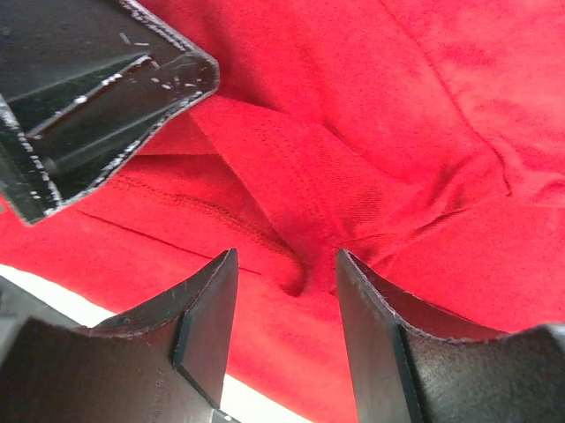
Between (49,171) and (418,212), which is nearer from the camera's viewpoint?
(49,171)

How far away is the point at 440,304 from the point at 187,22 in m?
0.181

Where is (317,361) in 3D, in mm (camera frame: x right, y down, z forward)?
(17, 89, 212)

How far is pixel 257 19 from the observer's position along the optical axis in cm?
14.1

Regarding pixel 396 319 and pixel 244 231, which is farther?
pixel 244 231

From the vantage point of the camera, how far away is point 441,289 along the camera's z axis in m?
0.177

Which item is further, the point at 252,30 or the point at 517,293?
the point at 517,293

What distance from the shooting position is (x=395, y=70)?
0.452 ft

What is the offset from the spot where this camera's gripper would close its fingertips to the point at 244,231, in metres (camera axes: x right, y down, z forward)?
(-0.022, -0.010, 0.035)

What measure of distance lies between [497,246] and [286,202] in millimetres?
102

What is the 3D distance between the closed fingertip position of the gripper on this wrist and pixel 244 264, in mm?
50

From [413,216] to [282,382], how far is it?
14.3cm

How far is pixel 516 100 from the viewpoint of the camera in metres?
0.137

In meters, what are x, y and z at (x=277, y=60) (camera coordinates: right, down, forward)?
(-0.005, -0.065, 0.144)

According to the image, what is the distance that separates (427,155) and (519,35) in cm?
5.3

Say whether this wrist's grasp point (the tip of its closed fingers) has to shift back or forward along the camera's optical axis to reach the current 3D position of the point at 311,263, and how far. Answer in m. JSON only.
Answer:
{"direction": "forward", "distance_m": 0.028}

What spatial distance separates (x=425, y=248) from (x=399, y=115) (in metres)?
0.067

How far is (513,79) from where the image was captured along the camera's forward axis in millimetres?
134

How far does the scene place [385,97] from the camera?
142 millimetres

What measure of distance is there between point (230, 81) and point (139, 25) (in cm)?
5.3

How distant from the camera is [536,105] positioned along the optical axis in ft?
0.448

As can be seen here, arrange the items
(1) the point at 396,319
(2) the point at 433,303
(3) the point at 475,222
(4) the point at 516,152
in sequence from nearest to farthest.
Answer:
1. (1) the point at 396,319
2. (4) the point at 516,152
3. (3) the point at 475,222
4. (2) the point at 433,303

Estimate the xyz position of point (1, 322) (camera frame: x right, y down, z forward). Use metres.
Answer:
(-0.028, 0.010, 0.034)

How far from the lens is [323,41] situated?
139 millimetres

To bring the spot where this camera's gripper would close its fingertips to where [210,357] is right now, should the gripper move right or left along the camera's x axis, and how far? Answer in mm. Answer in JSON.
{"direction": "left", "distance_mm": 21}

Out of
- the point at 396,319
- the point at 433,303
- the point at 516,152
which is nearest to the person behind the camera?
the point at 396,319

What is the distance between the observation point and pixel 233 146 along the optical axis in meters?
0.154
